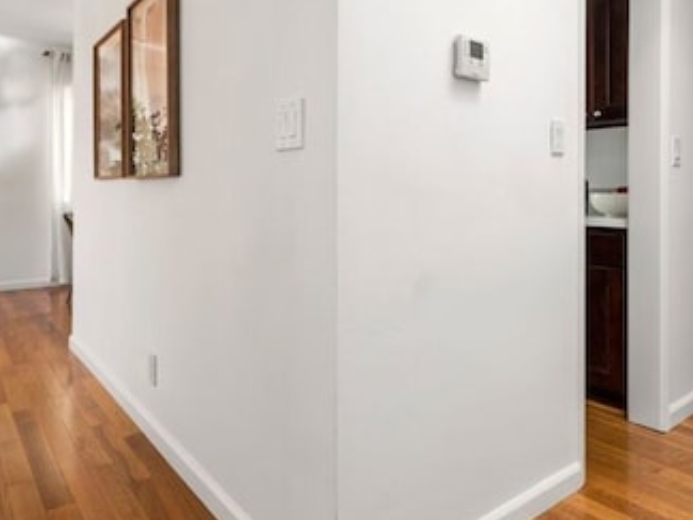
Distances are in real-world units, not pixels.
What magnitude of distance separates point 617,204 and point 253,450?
2095mm

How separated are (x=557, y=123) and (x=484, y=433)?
39.5 inches

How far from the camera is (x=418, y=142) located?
1.42 meters

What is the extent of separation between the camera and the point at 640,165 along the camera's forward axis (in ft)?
7.74

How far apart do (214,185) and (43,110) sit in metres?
5.08

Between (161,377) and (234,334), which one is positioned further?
(161,377)

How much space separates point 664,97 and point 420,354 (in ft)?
5.50

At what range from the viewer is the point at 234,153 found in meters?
1.70

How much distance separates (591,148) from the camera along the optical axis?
3.16m

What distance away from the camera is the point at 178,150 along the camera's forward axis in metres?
2.09

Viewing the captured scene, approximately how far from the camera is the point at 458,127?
1513 millimetres

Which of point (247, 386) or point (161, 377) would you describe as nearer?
point (247, 386)

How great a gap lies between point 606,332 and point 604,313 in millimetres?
91

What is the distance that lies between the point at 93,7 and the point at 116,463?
2389mm

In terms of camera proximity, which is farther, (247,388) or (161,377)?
(161,377)

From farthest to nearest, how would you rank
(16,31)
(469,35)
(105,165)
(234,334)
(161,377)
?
(16,31)
(105,165)
(161,377)
(234,334)
(469,35)

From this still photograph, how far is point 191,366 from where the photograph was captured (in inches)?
82.6

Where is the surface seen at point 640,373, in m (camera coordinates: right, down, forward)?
(1.29, 0.49, 2.46)

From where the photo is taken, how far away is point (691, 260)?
253cm

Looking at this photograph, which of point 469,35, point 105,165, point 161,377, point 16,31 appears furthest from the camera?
point 16,31

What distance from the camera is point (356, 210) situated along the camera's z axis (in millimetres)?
1310

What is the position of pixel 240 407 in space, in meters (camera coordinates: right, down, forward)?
(-0.31, 0.43, 1.78)

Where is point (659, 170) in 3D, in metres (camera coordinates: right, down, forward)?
(1.33, -0.38, 2.28)
